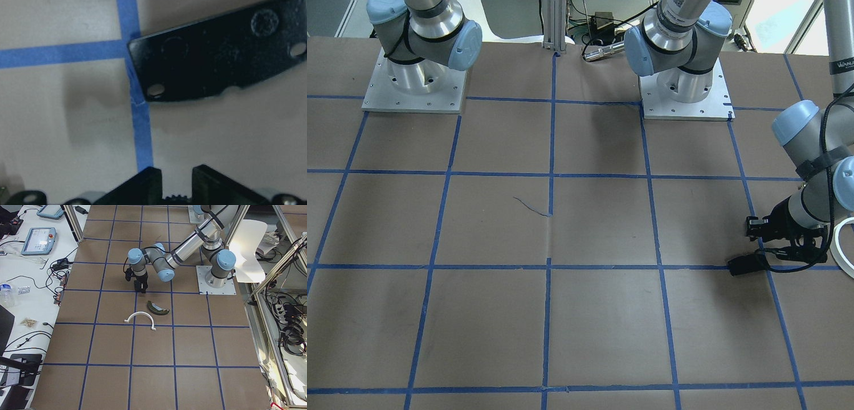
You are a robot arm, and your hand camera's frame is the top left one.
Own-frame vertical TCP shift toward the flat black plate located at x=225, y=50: Up.
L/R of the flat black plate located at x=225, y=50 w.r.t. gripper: Right.
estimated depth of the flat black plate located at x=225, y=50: 14 centimeters.
